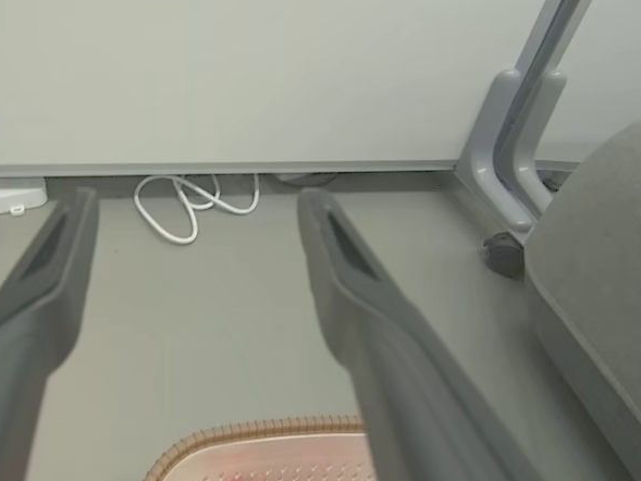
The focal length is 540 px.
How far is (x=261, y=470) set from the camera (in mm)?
435

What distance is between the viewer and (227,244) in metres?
0.754

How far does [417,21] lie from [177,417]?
0.562 meters

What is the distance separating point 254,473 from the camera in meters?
0.433

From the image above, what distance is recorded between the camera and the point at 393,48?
2.342 feet

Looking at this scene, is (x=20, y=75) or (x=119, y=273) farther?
(x=119, y=273)

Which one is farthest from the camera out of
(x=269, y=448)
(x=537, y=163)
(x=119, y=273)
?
(x=537, y=163)

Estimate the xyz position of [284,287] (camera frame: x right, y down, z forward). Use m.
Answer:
(-0.048, 0.062, 0.718)

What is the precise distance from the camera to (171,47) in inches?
24.13

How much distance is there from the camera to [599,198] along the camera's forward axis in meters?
0.575

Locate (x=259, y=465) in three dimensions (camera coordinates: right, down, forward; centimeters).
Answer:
(-4.8, 17.2, 42.9)

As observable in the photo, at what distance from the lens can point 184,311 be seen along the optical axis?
2.140 ft

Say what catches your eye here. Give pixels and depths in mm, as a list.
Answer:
- basket [236,457]: 415 mm

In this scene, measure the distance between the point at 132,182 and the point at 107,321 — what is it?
10.69 inches

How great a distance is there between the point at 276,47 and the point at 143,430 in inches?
18.63

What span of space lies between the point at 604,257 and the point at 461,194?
0.410m

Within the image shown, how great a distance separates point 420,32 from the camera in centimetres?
71.0

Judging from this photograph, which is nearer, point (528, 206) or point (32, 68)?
point (32, 68)
